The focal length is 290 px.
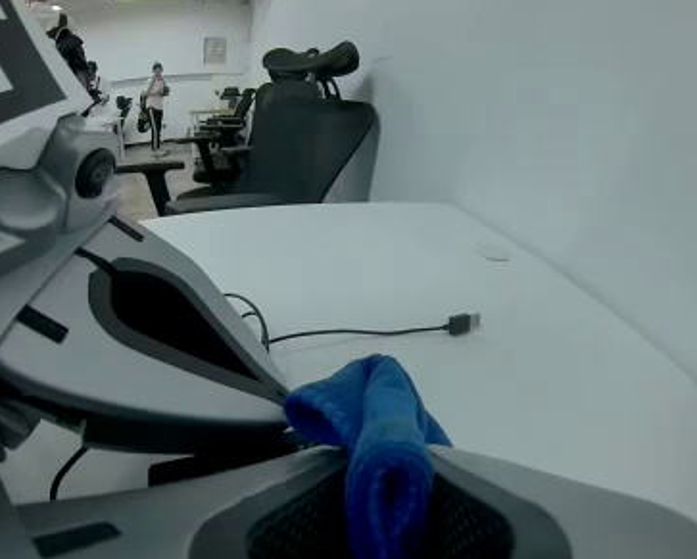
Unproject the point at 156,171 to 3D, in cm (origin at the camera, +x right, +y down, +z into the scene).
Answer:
(-63.4, -35.4, 85.6)

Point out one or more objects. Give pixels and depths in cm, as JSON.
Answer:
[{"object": "cloth", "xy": [365, 400], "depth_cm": 10.7}]

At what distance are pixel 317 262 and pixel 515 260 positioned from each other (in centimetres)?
26.7

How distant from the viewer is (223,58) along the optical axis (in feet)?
12.895

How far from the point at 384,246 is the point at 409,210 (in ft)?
0.517

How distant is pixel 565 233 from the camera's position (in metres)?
0.332

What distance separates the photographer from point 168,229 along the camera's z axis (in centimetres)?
34.6

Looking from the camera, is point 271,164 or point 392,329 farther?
point 271,164

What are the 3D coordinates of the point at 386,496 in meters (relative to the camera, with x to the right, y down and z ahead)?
(0.010, 0.066, 0.074)

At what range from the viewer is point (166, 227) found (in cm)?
34.9

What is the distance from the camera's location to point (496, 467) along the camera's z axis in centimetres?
7.1

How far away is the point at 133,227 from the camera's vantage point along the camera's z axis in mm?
109

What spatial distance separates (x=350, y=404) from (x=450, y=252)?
29.4 centimetres

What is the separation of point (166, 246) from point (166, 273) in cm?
1.8

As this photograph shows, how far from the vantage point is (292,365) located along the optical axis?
0.627 ft

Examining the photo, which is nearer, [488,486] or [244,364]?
[488,486]

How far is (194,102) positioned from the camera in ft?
13.492

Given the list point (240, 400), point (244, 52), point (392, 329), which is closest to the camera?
point (240, 400)
